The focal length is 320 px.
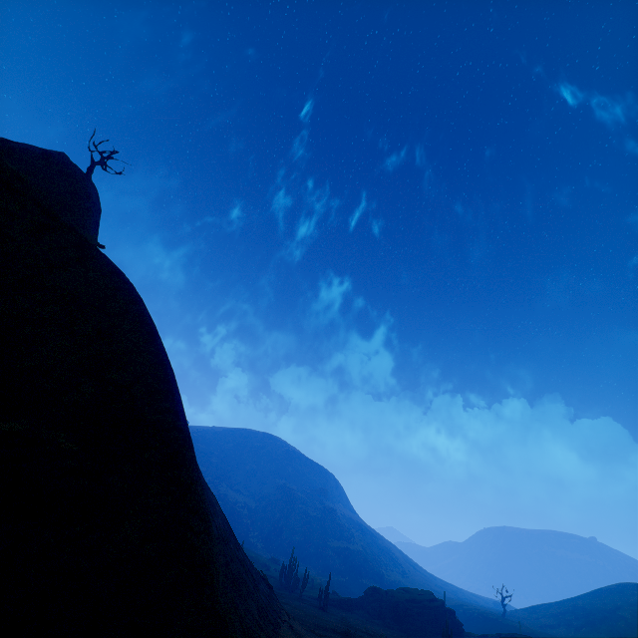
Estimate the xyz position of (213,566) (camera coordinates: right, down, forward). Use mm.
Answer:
(-2944, 6934, 8930)

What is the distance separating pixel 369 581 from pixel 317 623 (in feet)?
187

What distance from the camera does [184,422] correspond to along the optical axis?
36.2 feet

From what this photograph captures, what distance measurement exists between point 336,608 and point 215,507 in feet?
132

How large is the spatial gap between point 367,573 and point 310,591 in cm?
2818

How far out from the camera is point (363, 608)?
49.0 metres

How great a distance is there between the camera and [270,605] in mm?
21953

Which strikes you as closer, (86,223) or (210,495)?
(86,223)

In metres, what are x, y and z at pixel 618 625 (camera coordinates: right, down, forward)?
(59.66, 61.05, 63.53)

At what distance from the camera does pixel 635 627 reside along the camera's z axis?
2448 inches

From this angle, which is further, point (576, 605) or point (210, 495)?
point (576, 605)

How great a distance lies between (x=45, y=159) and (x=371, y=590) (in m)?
67.6

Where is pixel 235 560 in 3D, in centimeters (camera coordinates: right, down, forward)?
(-502, 1459, 1925)

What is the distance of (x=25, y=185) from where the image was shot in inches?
447

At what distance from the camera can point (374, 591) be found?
5175 centimetres

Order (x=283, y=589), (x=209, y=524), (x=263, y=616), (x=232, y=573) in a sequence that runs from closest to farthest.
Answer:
(x=209, y=524) → (x=232, y=573) → (x=263, y=616) → (x=283, y=589)

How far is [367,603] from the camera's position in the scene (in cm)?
4950

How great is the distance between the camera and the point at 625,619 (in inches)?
2537

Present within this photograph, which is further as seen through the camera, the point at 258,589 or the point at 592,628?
the point at 592,628

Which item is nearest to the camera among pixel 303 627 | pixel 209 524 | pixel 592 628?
pixel 209 524

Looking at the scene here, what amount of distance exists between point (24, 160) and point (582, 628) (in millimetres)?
111935

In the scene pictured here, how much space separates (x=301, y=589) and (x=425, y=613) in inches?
696

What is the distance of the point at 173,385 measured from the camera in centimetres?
1159
